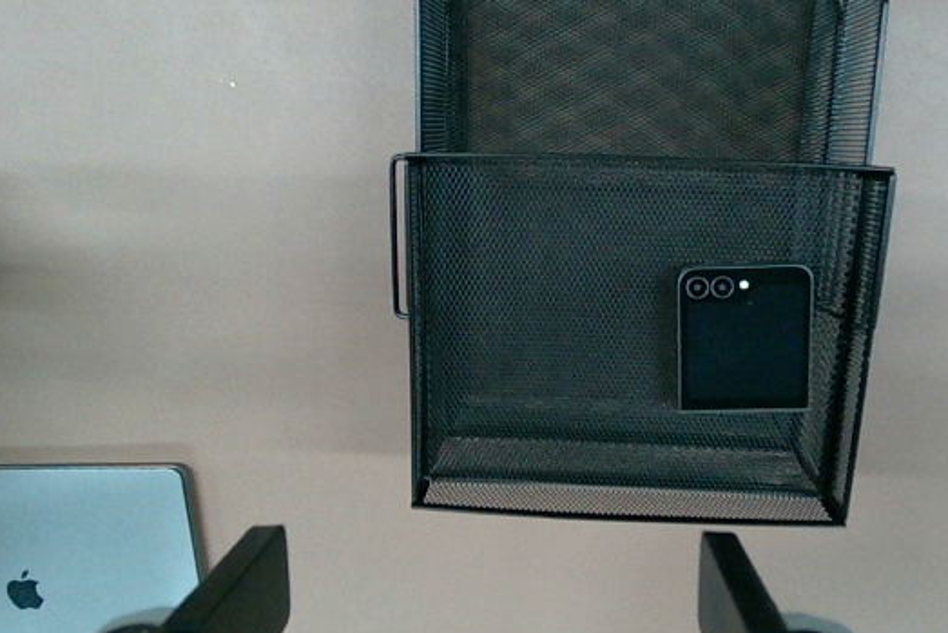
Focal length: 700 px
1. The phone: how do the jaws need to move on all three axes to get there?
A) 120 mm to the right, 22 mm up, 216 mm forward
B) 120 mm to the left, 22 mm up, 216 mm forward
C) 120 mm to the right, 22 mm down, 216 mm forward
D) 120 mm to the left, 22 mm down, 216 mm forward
A
